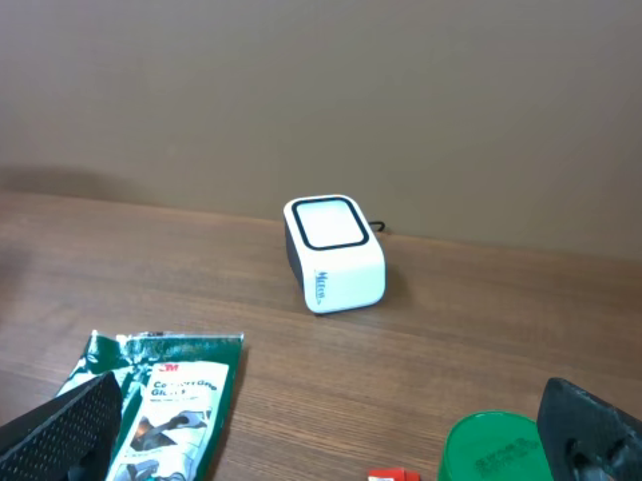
the green packet @ 175,368 from gripper fingertips	29.7 centimetres
